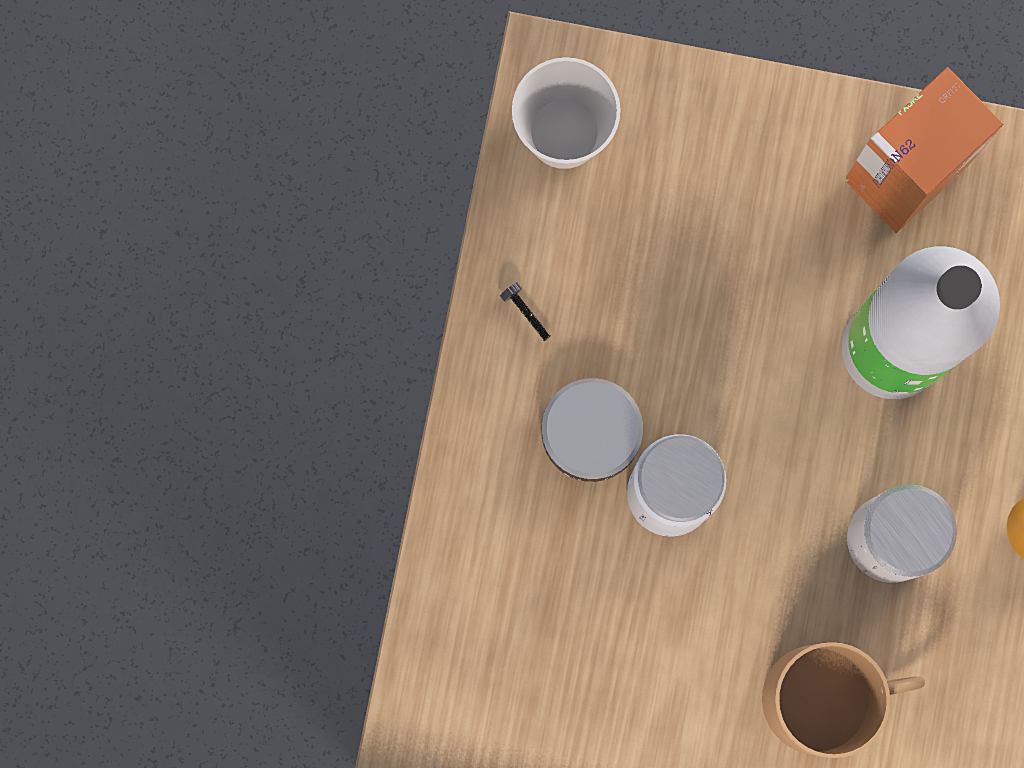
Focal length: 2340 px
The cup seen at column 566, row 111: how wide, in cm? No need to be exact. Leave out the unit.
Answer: 9
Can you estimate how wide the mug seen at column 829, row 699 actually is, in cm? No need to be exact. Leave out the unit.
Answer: 10
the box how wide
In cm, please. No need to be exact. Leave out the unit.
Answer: 7
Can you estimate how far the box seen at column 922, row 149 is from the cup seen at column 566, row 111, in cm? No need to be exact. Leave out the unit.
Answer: 33
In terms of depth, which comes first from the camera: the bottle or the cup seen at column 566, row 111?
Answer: bottle
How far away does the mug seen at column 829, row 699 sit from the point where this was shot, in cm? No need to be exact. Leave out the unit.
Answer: 196
